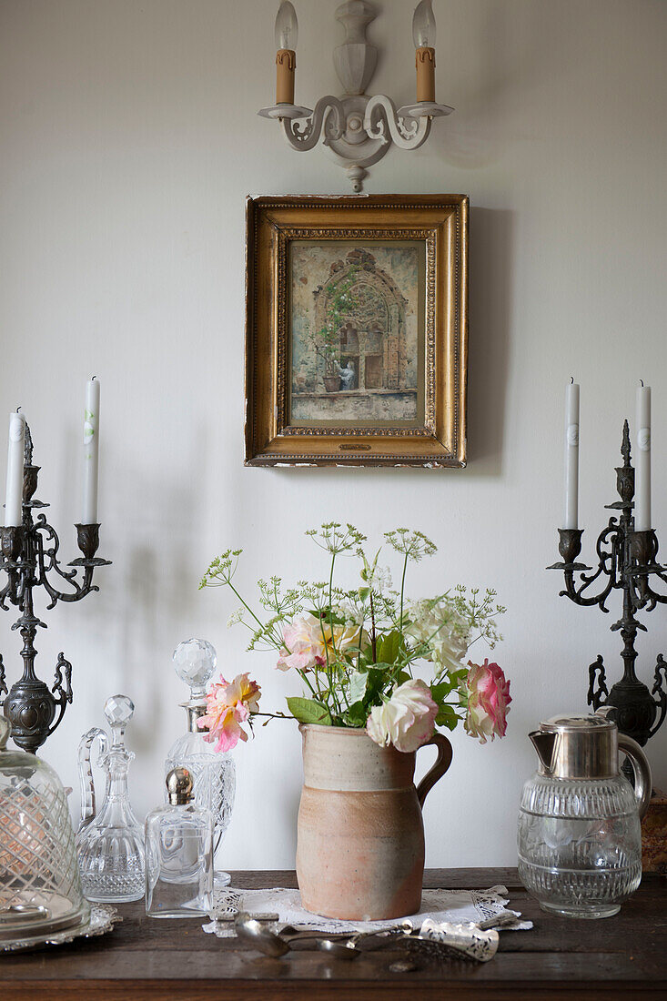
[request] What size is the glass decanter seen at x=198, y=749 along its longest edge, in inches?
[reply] 12.0
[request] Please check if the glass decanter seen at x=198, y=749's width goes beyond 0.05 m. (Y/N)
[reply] Y
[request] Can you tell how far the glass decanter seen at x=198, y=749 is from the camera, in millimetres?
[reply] 1829
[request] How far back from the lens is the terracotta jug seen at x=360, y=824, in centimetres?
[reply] 160.5
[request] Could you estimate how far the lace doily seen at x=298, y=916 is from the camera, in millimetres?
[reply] 1620
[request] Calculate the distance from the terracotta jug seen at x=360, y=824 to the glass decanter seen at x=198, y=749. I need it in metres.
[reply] 0.302
